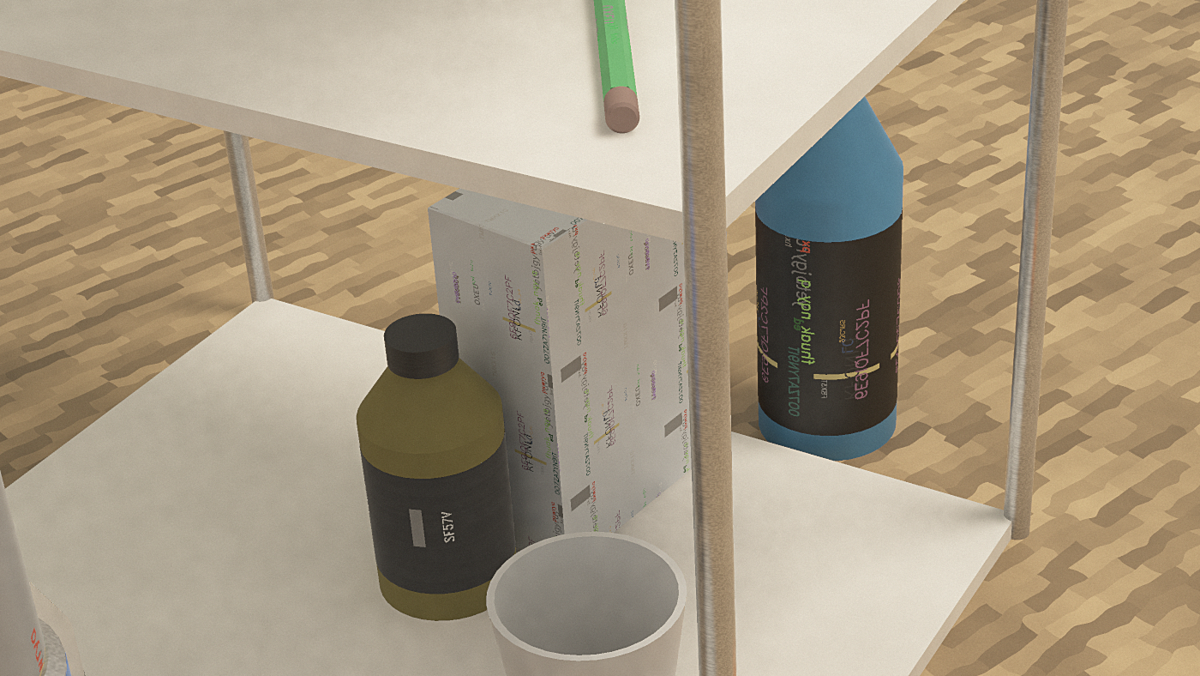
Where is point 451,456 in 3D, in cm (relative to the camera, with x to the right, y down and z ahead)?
(-6.1, 4.9, 84.9)

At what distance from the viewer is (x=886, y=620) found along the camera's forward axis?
87.8 centimetres

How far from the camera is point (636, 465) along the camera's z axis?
0.94 m

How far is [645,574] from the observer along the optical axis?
2.634 ft

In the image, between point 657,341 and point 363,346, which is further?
point 363,346

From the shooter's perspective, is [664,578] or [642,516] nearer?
[664,578]

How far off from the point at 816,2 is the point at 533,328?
0.712 feet

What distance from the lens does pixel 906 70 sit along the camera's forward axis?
135.3cm

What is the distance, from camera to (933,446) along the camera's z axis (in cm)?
99.9

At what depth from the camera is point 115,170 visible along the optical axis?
4.243ft

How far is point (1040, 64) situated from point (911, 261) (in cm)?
34.3

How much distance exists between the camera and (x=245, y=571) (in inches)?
36.59

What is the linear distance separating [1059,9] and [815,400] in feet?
0.82

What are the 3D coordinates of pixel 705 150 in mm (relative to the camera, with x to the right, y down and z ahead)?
(28, -51, 558)

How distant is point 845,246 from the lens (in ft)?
3.05

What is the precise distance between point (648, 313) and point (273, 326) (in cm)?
28.1
